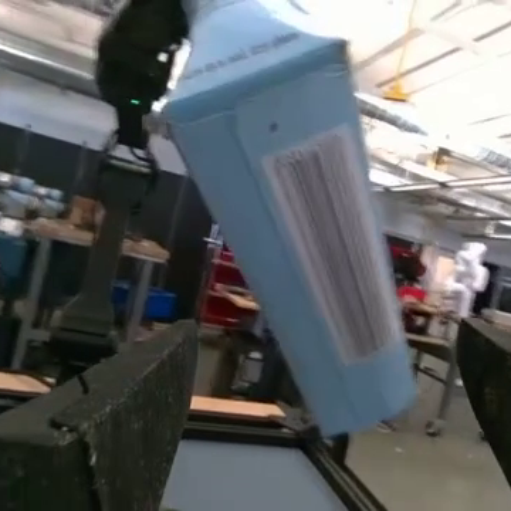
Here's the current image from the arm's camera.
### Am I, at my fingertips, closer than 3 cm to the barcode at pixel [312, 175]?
No.

